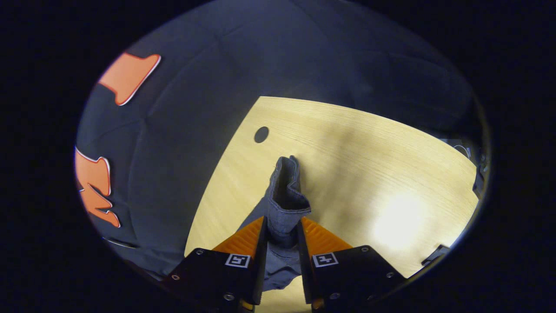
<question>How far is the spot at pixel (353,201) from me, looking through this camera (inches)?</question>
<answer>7.5 inches</answer>
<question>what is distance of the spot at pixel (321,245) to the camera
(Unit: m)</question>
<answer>0.082 meters</answer>
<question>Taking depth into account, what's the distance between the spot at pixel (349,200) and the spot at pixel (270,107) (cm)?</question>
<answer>37.2 centimeters</answer>
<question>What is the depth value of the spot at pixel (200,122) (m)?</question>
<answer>0.359 meters</answer>
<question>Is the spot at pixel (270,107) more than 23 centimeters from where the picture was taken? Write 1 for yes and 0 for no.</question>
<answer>1</answer>
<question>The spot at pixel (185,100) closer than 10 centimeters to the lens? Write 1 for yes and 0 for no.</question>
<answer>0</answer>
